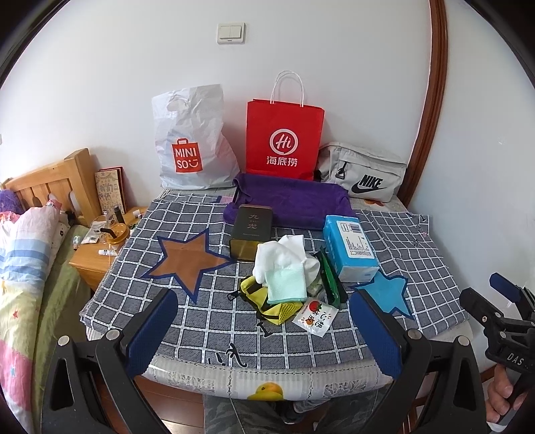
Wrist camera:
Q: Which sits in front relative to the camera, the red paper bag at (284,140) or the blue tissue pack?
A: The blue tissue pack
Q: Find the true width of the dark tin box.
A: 3.1 inches
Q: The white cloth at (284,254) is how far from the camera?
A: 12.9 inches
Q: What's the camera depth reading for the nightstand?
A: 23.6 inches
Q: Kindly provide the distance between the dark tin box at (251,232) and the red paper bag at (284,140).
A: 13.2 inches
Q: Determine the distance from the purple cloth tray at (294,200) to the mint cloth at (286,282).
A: 13.5 inches
